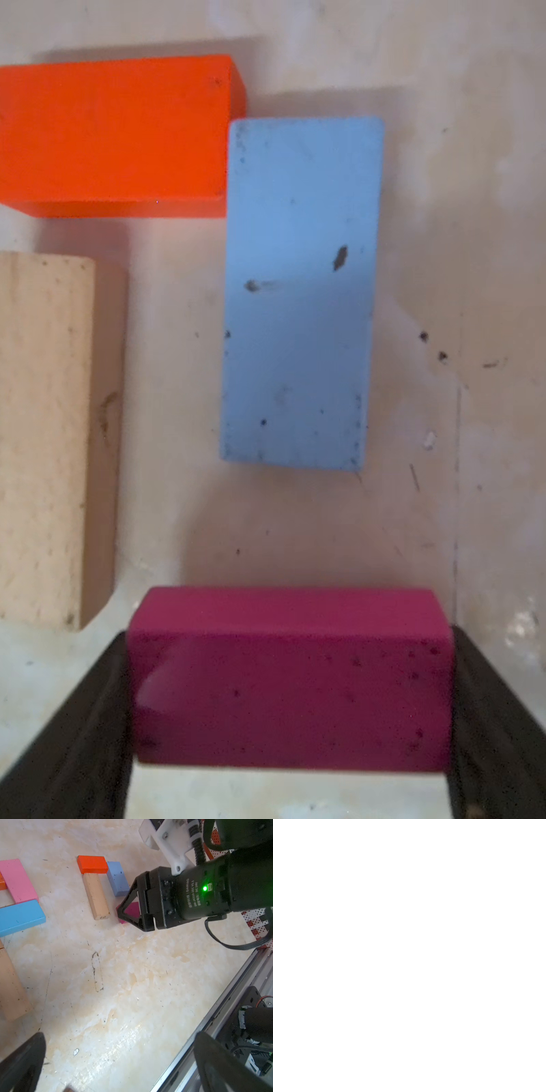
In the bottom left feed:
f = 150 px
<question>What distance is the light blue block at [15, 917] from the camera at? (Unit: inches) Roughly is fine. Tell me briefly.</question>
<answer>It's 8 inches away.</answer>
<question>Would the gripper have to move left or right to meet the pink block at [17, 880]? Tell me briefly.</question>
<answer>Left, as far as I can tell.</answer>
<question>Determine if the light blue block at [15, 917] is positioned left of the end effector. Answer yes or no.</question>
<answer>Yes.</answer>
